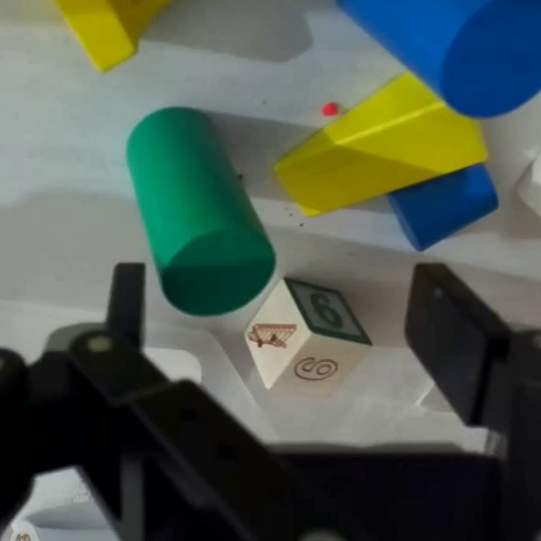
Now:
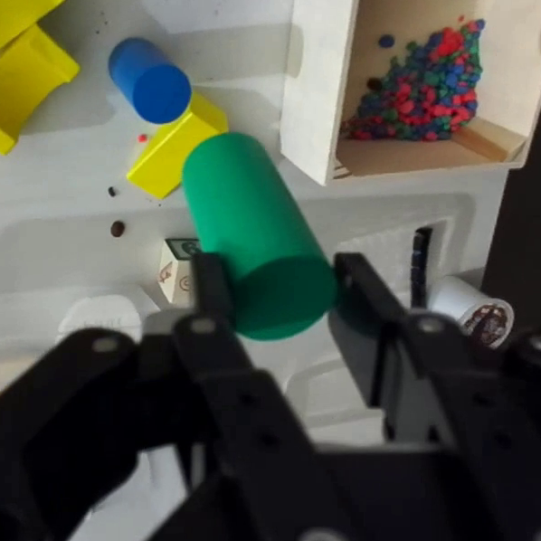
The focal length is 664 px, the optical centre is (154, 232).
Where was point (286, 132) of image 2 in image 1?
out of view
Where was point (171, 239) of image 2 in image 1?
[294, 280]
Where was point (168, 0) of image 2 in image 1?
out of view
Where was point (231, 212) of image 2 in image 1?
moved
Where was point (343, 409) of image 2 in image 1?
hidden
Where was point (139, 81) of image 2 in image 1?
[486, 8]
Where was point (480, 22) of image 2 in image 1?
out of view
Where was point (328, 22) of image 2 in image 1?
out of view
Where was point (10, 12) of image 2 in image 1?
out of view
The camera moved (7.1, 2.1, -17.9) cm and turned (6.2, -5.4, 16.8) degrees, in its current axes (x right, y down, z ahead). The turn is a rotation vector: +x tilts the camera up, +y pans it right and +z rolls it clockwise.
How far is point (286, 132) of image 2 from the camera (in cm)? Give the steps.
Match in image 1: out of view, so can't triangulate
Estimated depth ≈ 39.8 cm
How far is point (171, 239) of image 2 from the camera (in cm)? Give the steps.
Match in image 1: (294, 280)
Lens distortion: small
Corrected for the turn = (294, 280) rotated by (-6.2, 5.4, -16.8) degrees = (381, 301)
Disparity in x = 381 - 171 = 210 px
Pixels from centre = 381 - 154 = 227 px
Depth = (focal length * move right - pixels from centre * move ahead) / disparity = (664 * 7.1 - 227 * (-17.9)) / 210 = (4714.4 - (-4063.3)) / 210 = 8777.7 / 210 = 41.8 cm
